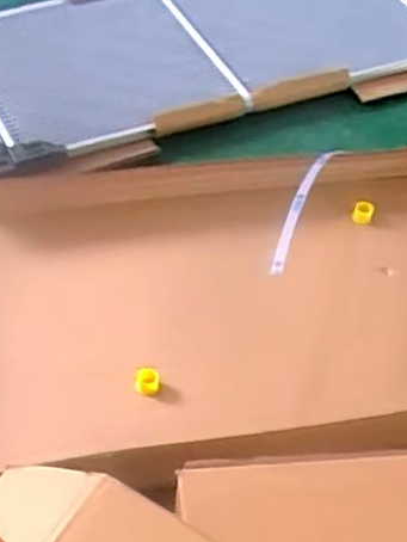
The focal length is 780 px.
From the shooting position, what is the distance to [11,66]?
1.140 m

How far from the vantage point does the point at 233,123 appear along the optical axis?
42.17 inches

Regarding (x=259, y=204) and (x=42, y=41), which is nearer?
(x=259, y=204)

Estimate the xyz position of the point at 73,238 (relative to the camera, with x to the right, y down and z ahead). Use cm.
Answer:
(-15.2, -3.7, 91.6)

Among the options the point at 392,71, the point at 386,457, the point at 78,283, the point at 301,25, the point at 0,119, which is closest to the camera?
the point at 386,457

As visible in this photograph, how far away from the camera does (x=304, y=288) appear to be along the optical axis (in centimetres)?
90.6

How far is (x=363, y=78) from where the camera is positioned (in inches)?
44.44

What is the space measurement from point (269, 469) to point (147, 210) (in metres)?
0.442

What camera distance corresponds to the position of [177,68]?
3.611 feet

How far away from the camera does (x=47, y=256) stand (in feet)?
2.916

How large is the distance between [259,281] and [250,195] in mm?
111

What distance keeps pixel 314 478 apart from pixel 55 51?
2.529ft

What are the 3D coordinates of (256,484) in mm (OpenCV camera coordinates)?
(40, 162, 583)

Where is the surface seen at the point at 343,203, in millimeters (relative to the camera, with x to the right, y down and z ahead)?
(169, -79, 993)

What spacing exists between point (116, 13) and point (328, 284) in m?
0.510

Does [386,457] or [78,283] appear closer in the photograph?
[386,457]

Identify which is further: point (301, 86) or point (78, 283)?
point (301, 86)

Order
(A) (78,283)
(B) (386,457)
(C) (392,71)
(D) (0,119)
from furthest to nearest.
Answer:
(C) (392,71) > (D) (0,119) > (A) (78,283) > (B) (386,457)

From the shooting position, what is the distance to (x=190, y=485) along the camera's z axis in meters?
0.584

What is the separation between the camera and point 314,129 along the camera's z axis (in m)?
1.099

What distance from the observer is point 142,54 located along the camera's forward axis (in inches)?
43.62

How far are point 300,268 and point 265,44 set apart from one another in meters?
0.500

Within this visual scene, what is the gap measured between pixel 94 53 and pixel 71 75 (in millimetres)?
45
